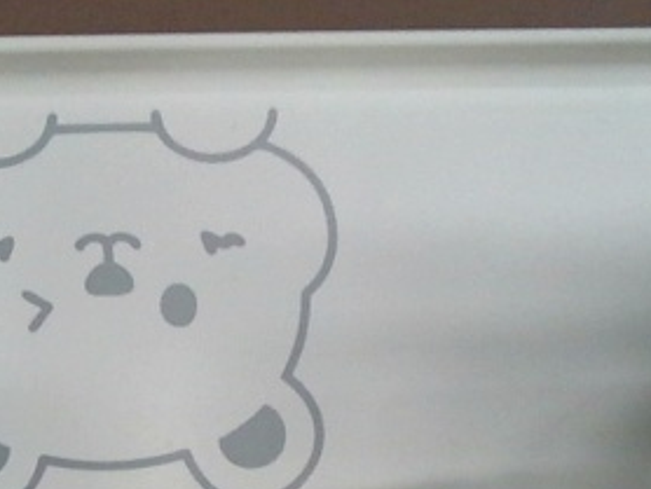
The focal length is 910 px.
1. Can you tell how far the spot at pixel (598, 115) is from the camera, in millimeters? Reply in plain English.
That's 225 millimeters.
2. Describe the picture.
A close view of a pale, rimmed surface with an upside-down cartoon animal in grey lines, and a brown strip along the top.
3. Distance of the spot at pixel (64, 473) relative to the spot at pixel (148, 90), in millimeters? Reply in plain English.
Around 89 millimeters.
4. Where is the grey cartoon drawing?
On the white surface
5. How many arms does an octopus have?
An octopus has eight arms.
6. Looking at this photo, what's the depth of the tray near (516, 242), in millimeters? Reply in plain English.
Around 218 millimeters.
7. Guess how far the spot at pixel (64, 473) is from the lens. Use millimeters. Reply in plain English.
It's about 193 millimeters away.
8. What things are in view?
A white rimmed surface, a grey cartoon animal drawing and a brown area behind the rim.
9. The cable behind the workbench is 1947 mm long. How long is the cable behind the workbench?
1947 mm
